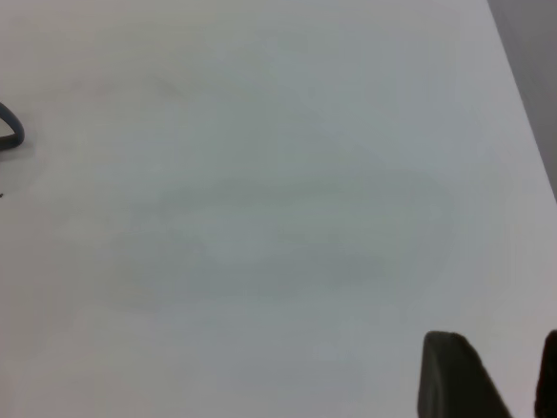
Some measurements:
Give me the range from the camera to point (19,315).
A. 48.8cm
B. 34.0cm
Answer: A.
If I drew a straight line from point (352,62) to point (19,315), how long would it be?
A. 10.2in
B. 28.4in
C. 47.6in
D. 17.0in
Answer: D.
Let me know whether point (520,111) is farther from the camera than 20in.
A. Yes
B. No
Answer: A.
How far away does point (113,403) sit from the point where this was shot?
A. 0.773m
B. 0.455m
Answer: B.
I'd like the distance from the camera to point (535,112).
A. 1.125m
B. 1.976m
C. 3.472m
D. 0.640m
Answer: A.
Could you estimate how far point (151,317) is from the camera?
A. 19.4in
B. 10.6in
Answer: A.
